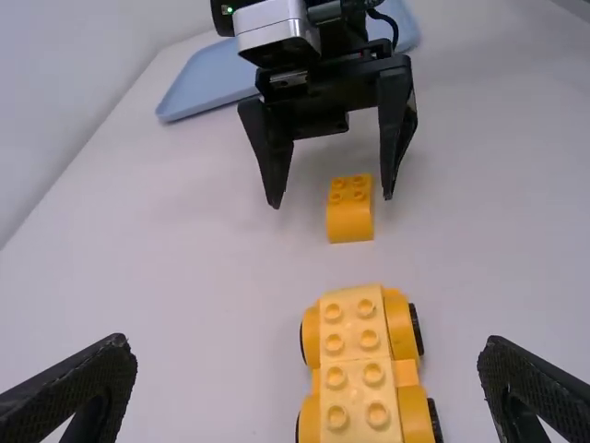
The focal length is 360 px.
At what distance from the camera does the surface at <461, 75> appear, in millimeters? 362 millimeters
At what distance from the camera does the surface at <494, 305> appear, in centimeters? 19.4 centimeters
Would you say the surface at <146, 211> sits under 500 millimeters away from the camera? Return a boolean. true
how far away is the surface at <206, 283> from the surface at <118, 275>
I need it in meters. 0.097 meters
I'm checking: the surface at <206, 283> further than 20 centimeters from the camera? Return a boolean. true
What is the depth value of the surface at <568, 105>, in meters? 0.284 meters
